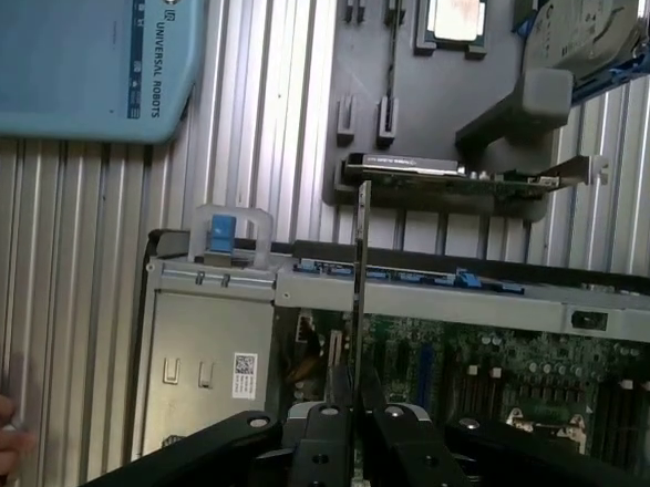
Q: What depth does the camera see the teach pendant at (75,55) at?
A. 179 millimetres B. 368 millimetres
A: B. 368 millimetres
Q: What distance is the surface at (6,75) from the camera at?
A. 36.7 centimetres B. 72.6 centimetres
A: A. 36.7 centimetres
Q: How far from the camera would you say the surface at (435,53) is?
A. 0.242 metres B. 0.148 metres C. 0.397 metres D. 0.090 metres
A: C. 0.397 metres
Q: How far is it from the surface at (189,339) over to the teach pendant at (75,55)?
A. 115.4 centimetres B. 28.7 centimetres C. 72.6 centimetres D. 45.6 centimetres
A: B. 28.7 centimetres
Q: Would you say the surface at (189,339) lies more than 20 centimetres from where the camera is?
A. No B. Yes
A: B. Yes
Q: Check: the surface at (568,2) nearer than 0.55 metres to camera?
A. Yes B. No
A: A. Yes
